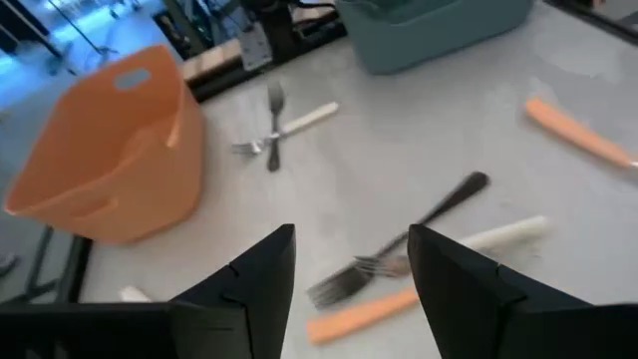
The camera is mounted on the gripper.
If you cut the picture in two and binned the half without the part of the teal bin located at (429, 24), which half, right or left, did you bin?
Left.
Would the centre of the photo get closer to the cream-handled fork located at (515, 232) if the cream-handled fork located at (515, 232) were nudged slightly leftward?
Yes.
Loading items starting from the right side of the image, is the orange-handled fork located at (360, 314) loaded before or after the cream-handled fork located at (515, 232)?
After.
